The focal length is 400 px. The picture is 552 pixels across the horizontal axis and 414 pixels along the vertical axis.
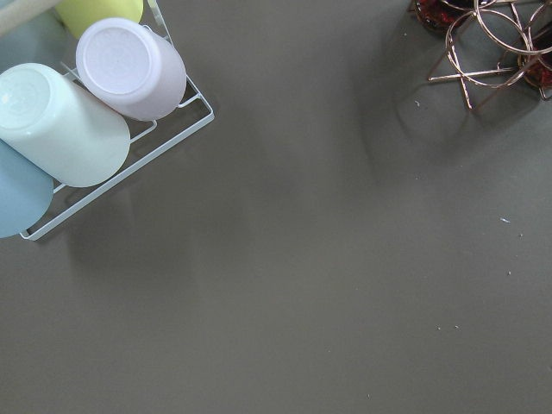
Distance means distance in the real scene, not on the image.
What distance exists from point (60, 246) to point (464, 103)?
458mm

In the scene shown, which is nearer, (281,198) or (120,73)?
(120,73)

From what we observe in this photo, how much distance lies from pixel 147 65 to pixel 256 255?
0.688ft

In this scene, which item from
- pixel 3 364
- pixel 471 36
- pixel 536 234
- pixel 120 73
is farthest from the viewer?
pixel 471 36

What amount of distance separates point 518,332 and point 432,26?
1.133 ft

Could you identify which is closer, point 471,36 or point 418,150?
point 418,150

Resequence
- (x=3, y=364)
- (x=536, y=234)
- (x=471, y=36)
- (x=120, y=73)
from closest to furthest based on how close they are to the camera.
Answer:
(x=120, y=73), (x=3, y=364), (x=536, y=234), (x=471, y=36)

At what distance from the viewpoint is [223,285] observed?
1.320ft

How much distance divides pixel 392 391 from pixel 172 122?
35.3 centimetres

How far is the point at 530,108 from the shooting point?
0.451 metres

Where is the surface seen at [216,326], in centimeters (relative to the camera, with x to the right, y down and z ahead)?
(-5.9, 11.5, 39.4)

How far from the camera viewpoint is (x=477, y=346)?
0.399 m

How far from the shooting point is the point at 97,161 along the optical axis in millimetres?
311

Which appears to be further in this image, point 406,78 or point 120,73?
point 406,78

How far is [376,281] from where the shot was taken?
1.338 ft

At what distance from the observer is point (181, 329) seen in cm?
39.3

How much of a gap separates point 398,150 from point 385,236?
0.096 m

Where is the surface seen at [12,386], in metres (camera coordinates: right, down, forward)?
(-0.250, 0.168, 0.377)

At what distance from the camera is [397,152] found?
43.5cm

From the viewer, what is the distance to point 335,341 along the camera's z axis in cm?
39.5

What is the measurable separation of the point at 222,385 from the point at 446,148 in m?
0.338

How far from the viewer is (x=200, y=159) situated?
0.427m

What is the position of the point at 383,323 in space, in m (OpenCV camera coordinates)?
(0.107, 0.114, 0.400)
